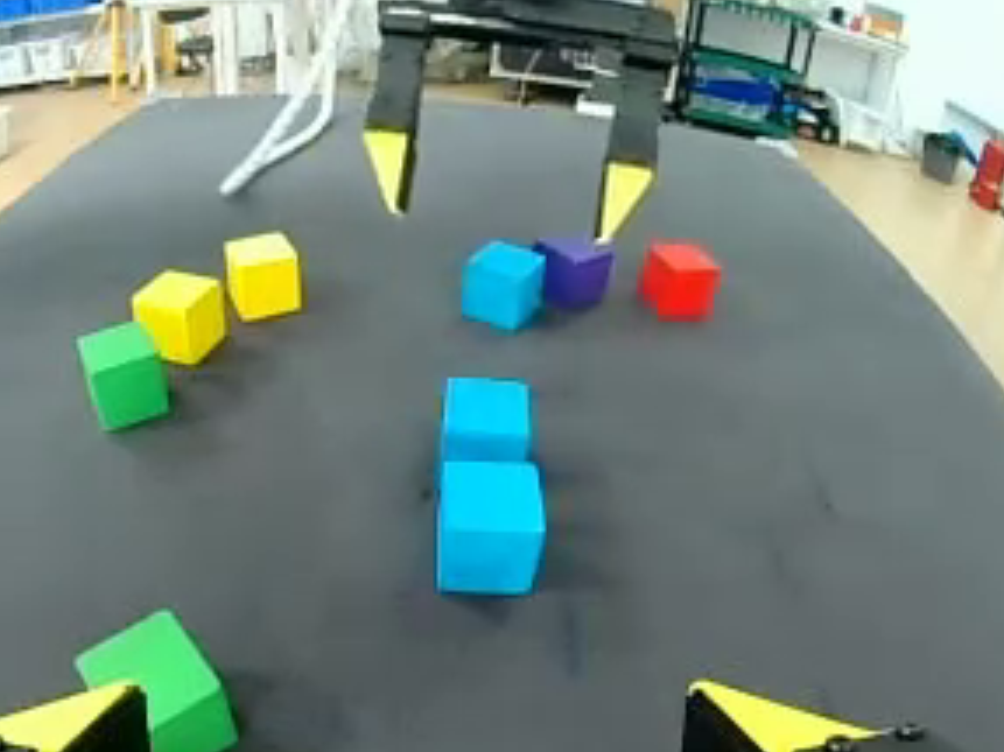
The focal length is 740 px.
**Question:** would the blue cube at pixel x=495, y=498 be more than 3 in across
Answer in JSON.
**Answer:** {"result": false}

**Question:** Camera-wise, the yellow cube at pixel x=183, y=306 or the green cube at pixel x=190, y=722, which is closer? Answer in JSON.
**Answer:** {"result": "green cube"}

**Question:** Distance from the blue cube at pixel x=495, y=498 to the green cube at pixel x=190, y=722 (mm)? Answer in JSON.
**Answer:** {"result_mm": 110}

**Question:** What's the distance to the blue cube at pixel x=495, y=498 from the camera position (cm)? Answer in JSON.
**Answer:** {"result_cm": 22.4}

